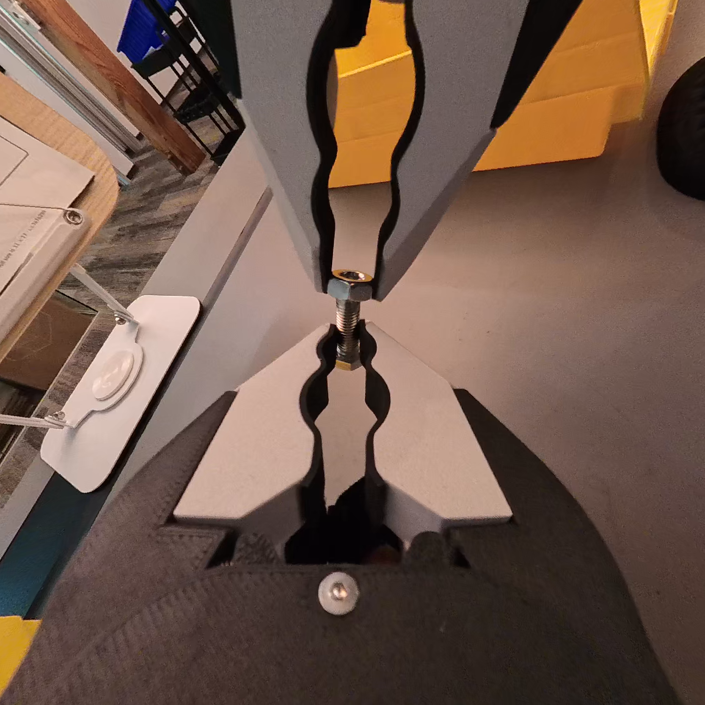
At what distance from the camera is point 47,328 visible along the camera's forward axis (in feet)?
6.93

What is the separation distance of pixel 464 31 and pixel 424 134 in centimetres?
2.0

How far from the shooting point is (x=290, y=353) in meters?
0.11

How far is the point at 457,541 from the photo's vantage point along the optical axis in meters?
0.06

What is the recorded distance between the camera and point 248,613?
48 millimetres

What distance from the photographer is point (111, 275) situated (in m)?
2.57

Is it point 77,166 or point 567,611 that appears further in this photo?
point 77,166

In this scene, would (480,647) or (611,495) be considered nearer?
(480,647)

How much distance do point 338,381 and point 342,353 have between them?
11.0cm

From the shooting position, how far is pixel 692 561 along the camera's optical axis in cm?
13.5

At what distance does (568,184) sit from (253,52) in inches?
9.47

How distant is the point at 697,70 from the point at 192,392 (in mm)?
440

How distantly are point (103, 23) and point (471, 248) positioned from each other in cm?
542.9

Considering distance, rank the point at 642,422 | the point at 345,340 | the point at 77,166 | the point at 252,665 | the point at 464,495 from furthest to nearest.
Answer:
the point at 77,166 → the point at 642,422 → the point at 345,340 → the point at 464,495 → the point at 252,665

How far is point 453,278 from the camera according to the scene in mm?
249

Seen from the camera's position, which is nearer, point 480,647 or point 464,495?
point 480,647

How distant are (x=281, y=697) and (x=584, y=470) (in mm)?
172

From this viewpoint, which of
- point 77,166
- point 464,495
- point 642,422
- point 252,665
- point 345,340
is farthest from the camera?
point 77,166

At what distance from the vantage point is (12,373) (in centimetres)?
200.2

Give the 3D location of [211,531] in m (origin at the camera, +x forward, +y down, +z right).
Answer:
(0.062, 0.033, -0.026)

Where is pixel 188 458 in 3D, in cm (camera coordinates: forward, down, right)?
(7.5, 2.4, -3.7)

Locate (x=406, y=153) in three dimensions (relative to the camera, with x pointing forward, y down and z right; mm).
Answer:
(93, -54, 14)

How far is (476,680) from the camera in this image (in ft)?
0.14
